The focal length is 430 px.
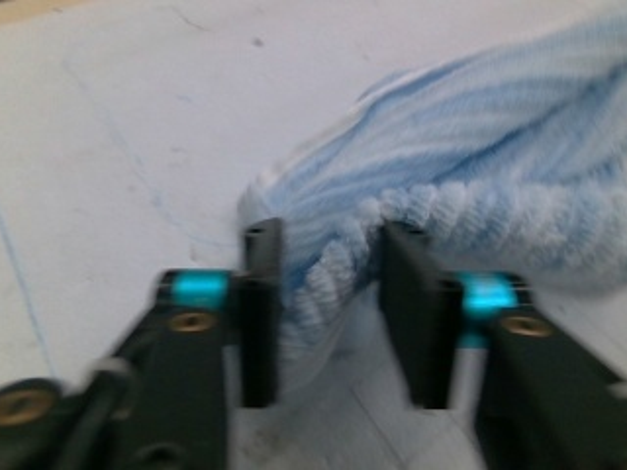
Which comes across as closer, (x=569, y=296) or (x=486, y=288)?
(x=486, y=288)

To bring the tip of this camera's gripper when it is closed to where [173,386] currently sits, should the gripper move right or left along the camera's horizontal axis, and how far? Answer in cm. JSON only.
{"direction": "left", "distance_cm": 2.2}

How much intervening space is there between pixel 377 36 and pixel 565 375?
221mm

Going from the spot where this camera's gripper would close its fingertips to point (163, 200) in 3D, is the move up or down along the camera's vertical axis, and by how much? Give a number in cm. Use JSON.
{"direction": "up", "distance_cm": 2.1}

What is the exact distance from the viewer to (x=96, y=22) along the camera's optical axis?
0.23m

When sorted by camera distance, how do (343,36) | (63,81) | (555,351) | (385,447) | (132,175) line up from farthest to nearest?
1. (343,36)
2. (63,81)
3. (132,175)
4. (385,447)
5. (555,351)

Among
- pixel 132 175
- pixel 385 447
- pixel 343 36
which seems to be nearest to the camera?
pixel 385 447

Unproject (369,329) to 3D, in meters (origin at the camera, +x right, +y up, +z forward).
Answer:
(0.016, -0.027, 0.123)

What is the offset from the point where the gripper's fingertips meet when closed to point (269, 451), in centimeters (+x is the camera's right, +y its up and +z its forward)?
(-1.5, -5.1, 0.1)

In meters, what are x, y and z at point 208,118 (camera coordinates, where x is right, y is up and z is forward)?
(-0.048, 0.053, 0.192)

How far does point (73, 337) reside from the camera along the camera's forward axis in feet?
0.42

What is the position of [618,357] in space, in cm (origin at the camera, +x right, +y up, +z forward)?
(9.5, -3.8, 13.7)

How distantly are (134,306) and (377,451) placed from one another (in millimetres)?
86

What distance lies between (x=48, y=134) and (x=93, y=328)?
0.331ft

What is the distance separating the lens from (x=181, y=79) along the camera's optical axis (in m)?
0.21

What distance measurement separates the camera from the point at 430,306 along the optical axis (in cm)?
7.6

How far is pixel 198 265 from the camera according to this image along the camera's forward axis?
0.481 ft

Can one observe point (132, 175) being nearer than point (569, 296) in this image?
No

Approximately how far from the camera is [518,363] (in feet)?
0.21

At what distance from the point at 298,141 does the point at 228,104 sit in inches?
1.63

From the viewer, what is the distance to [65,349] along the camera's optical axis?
126mm

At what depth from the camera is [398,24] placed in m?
0.25

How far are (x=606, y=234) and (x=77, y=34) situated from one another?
0.859 ft

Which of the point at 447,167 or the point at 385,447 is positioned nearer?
the point at 385,447

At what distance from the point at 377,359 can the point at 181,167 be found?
10.8 centimetres

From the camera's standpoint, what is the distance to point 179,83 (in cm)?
20.6

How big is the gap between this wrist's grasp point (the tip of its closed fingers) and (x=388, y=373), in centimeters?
4.2
